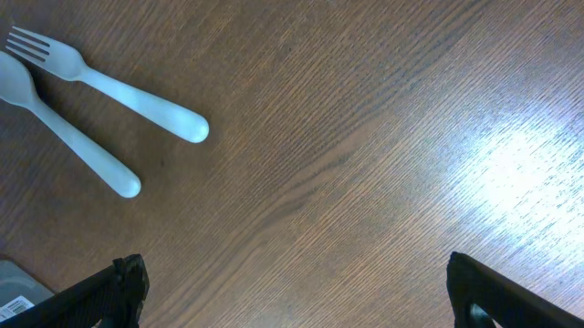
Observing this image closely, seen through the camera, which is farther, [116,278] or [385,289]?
[385,289]

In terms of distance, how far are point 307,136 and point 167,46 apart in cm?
12.6

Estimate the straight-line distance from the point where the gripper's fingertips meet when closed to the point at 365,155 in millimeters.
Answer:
150

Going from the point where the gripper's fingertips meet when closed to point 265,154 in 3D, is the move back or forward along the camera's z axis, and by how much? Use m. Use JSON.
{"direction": "forward", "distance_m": 0.138}

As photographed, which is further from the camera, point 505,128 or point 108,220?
point 108,220

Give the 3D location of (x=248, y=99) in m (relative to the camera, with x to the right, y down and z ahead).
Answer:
(-0.031, -0.048, 0.226)

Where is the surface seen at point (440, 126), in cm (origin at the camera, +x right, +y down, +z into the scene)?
(11.2, -2.7, 21.9)

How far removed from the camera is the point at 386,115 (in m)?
0.220

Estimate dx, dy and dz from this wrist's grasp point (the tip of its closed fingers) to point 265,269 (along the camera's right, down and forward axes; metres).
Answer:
(-0.020, 0.055, 0.156)

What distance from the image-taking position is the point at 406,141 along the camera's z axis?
0.731 ft

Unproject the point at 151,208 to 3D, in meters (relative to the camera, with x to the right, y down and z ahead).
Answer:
(-0.116, 0.038, 0.248)

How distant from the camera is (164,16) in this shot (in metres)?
0.219

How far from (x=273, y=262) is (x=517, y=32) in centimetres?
25.0

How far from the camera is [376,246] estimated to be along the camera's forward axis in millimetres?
240

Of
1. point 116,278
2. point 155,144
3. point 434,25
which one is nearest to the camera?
point 116,278

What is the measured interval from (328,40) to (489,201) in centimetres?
17.4

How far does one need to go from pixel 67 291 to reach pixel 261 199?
17.3 centimetres

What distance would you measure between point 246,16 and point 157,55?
7.4 cm

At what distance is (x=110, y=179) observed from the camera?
0.237m

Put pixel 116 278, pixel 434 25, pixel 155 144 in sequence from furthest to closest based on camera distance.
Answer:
pixel 155 144
pixel 434 25
pixel 116 278

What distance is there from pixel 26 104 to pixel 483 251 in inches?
14.94

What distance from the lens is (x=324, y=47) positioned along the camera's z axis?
21.5cm

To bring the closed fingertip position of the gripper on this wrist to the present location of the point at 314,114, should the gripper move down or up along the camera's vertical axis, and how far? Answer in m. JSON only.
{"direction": "up", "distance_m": 0.072}

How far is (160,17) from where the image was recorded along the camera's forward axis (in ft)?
0.720

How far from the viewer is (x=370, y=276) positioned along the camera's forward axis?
0.245 meters

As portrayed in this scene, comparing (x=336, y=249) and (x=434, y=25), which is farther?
(x=336, y=249)

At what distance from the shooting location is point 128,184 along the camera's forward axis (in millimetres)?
237
